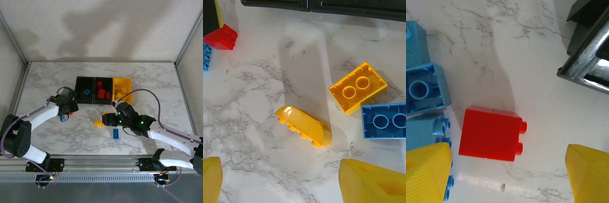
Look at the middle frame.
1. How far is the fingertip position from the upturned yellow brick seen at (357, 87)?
138 mm
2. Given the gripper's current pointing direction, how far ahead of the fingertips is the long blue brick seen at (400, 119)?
81 mm
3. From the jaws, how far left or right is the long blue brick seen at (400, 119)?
107 mm to the right
